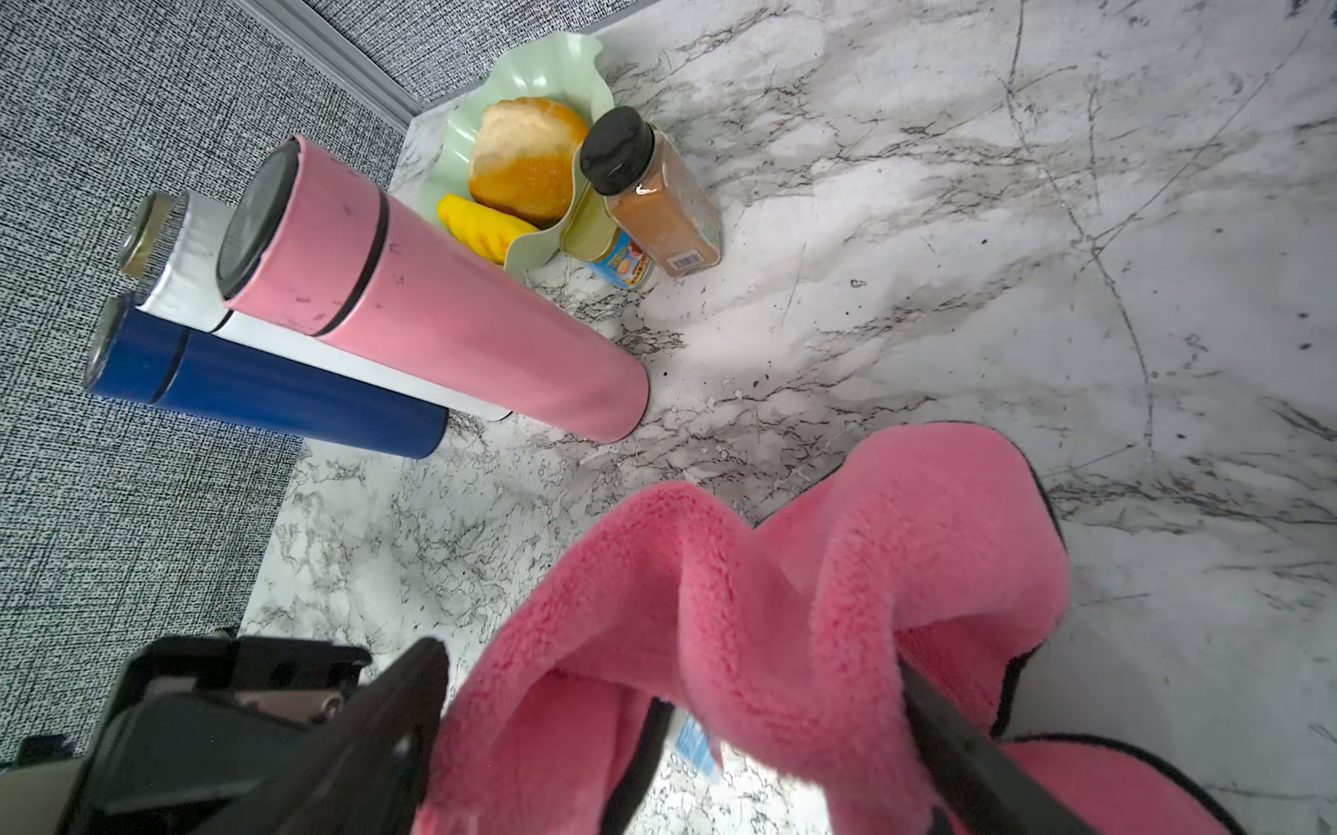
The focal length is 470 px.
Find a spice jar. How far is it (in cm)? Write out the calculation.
Position in the image: (657, 201)
Edge pixels: (598, 119), (702, 268)
Apparent size = √((702 − 598)² + (268 − 119)²) = 182 px
Actual size ≈ 10.7 cm
Distance = focal length × actual size ÷ apparent size = 470 × 10.7 ÷ 182 = 27.6 cm
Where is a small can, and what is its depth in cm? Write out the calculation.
Position in the image: (596, 241)
Edge pixels: (573, 216), (652, 270)
Apparent size = √((652 − 573)² + (270 − 216)²) = 96 px
Actual size ≈ 6.8 cm
Distance = focal length × actual size ÷ apparent size = 470 × 6.8 ÷ 96 = 33.3 cm
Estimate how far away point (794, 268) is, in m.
0.296
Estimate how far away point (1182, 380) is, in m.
0.189
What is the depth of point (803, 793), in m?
0.221
